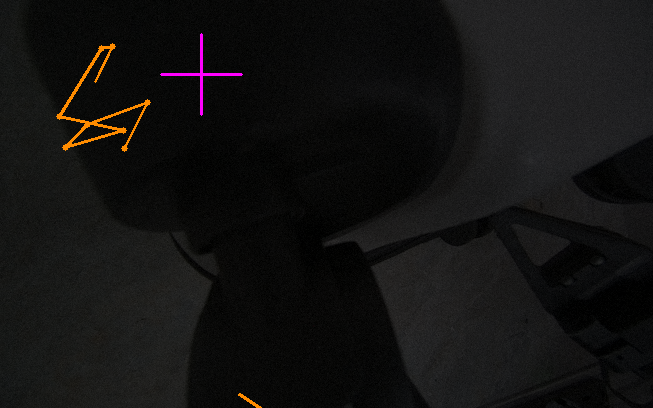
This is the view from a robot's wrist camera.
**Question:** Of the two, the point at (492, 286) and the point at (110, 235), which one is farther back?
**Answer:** The point at (492, 286) is further.

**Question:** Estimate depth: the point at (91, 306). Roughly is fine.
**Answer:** I'd estimate 22 cm.

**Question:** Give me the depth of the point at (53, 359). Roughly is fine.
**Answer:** The depth is 21 cm.

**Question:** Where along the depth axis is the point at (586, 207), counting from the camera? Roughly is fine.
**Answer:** It's roughly 39 cm from the lens.

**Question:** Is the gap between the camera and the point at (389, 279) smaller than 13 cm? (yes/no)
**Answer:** no

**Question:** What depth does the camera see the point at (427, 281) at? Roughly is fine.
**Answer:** I'd say 31 cm.

